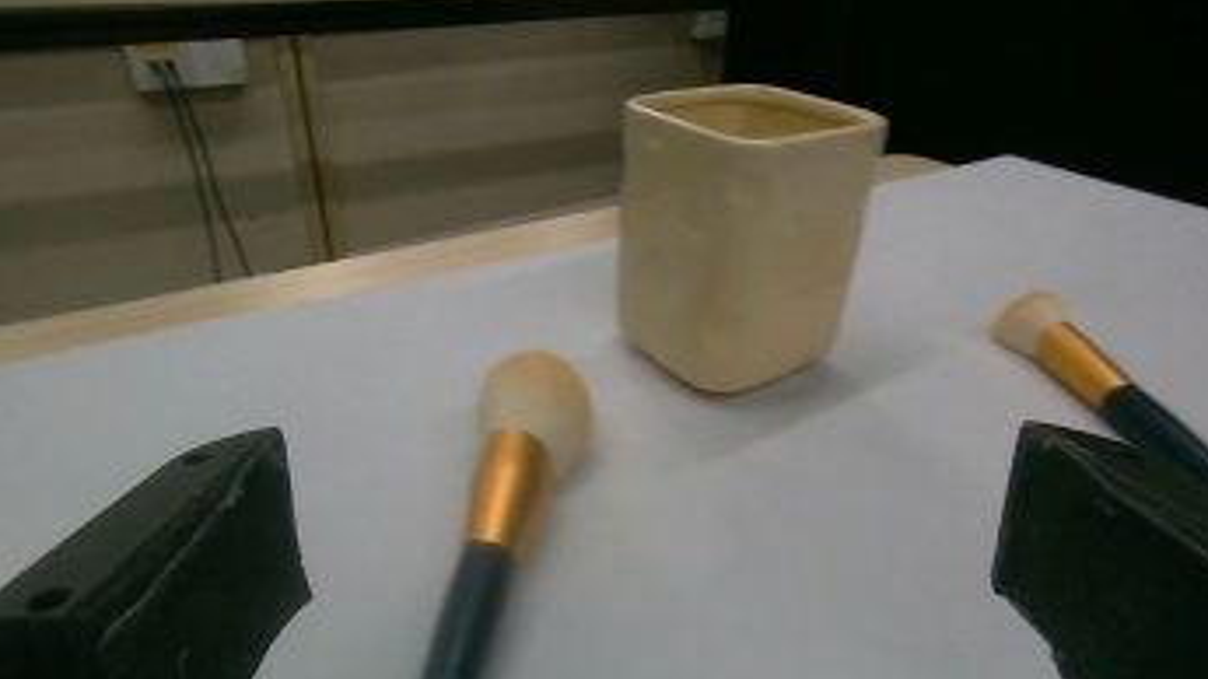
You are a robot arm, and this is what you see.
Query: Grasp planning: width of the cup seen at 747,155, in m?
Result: About 0.09 m.
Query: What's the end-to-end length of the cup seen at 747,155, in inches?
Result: Roughly 5 in.
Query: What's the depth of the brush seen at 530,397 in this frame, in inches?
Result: The camera is 10 in from the brush seen at 530,397.
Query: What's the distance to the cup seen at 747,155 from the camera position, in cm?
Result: The camera is 26 cm from the cup seen at 747,155.
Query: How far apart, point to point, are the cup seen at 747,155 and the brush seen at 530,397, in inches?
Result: It's about 4 in.
